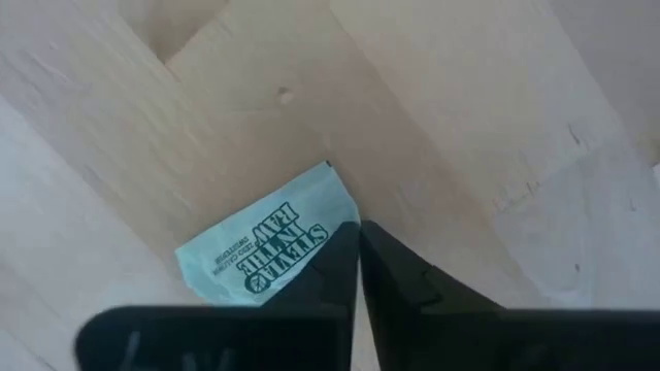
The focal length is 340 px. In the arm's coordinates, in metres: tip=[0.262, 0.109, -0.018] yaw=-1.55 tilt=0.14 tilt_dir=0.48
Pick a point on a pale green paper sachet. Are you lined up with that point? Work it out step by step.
Pale green paper sachet: at (263, 247)
Where the gripper would land: (362, 243)
Gap right in the image ≈ -0.032 m
Gap up in the image ≈ -0.001 m
Image right, in the arm's axes = (cos(yaw), sin(yaw)) = (cos(-1.55), sin(-1.55)) = (0.021, -1.000)
Image up, in the arm's axes = (-sin(yaw), cos(yaw)) = (1.000, 0.021)
Move = gap right × image right + gap up × image up = -0.032 × (0.021, -1.000) + (-0.001) × (1.000, 0.021) = (-0.002, 0.032) m
Goal = tip + move = (0.262, 0.109) + (-0.002, 0.032) = (0.260, 0.141) m
Length of the move = √((-0.002)² + 0.032²) = 0.032 m
Lined up (within 0.02 m)? 0.032 ≥ 0.02, so no
